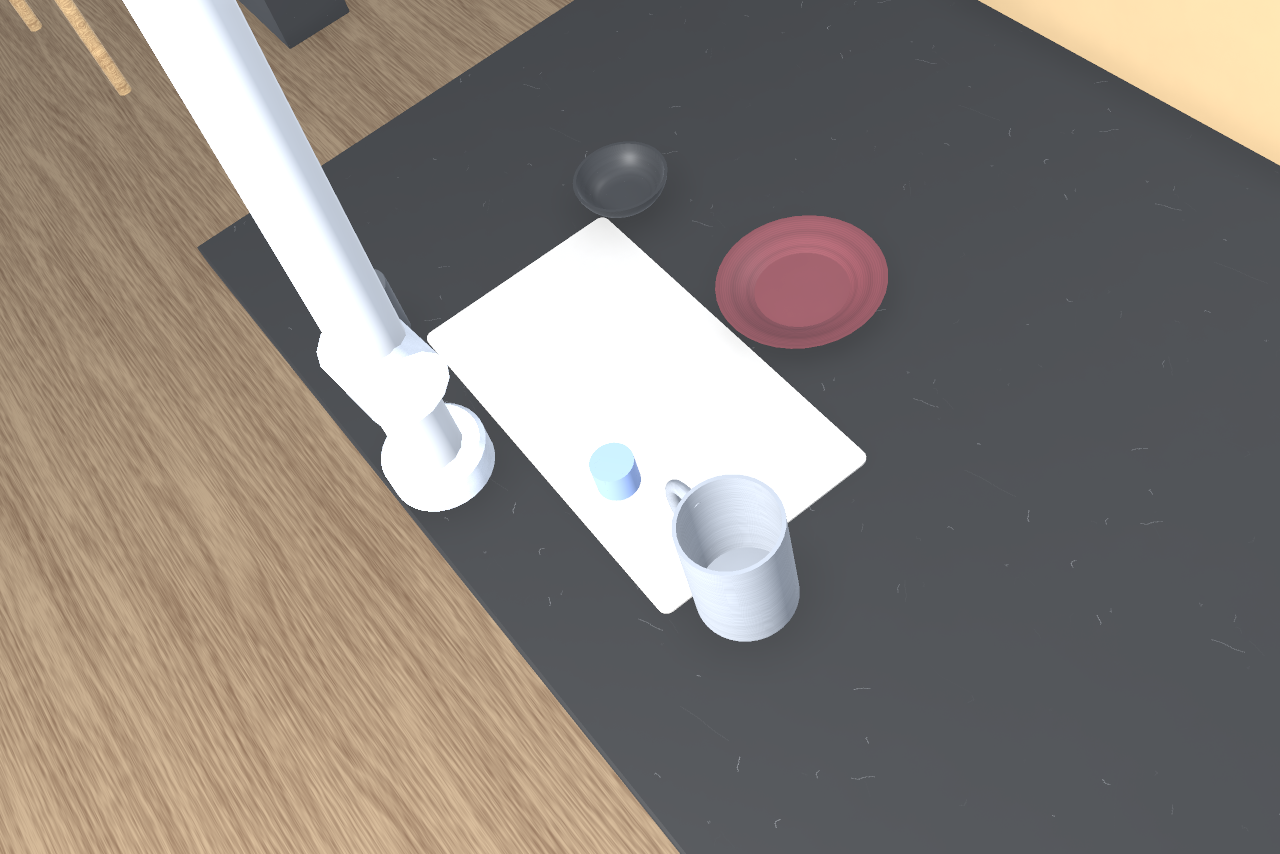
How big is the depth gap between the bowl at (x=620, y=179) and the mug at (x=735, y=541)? 25.0 cm
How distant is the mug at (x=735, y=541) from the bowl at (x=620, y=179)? 41.7 cm
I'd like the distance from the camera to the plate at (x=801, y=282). 107.8 cm
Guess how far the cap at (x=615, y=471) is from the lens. 97.6 cm
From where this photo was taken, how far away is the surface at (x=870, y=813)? 82.7 cm
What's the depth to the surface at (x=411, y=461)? 99.5 cm
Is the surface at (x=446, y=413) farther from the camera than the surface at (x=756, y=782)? Yes
